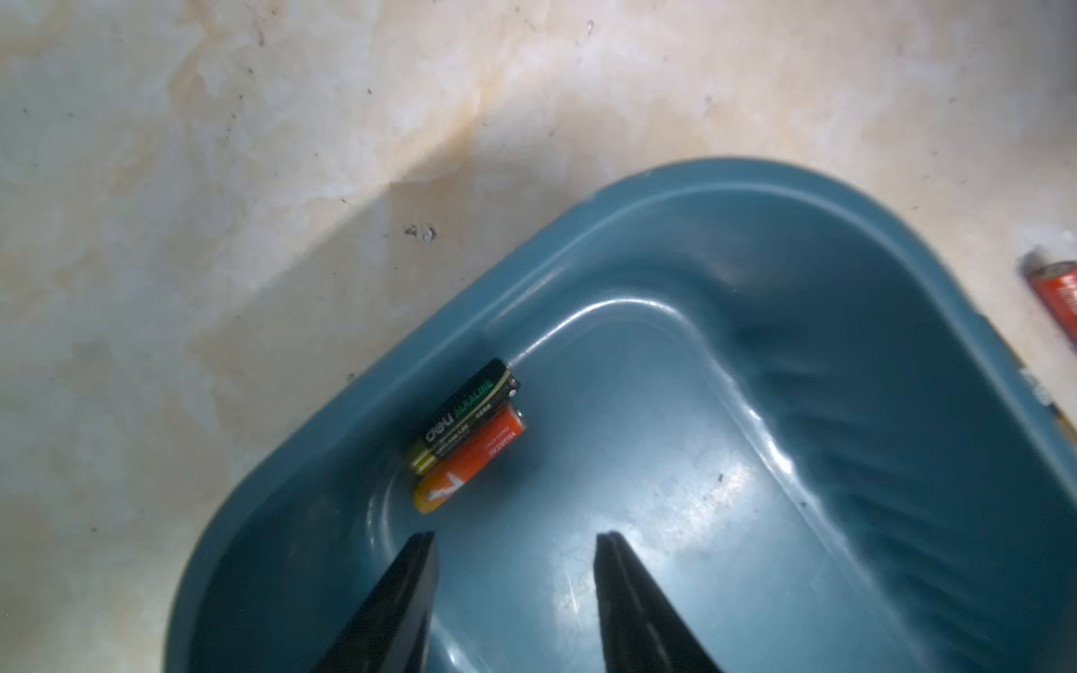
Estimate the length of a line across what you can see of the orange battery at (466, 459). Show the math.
Actual size ≈ 4.3 cm
Edges: (415, 505), (519, 413)
Size in the image = sqrt((519 - 415)^2 + (505 - 413)^2) = 139 px
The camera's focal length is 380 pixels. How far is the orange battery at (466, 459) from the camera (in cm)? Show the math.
Distance from the camera = focal length * actual size / size in the image = 380 * 4.3 / 139 = 11.8 cm
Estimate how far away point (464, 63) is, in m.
0.130
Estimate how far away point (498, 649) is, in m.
0.129
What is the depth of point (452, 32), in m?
0.130
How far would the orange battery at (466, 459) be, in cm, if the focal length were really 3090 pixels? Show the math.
Distance from the camera = focal length * actual size / size in the image = 3090 * 4.3 / 139 = 95.6 cm
